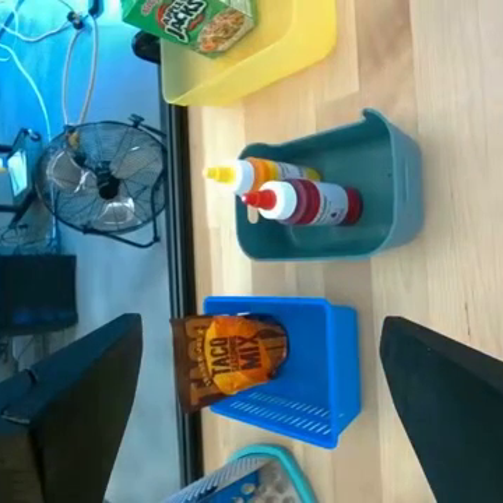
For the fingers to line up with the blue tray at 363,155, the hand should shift 4.3 inches to the right.
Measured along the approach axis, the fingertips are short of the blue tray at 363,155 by 11.2 inches.
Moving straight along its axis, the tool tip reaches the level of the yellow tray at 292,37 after 12.1 inches.
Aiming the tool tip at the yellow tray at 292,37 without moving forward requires 1.9 inches to the right and 3.8 inches up.
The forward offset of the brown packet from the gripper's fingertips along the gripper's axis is 10.2 inches.
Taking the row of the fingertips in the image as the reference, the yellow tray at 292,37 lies above it.
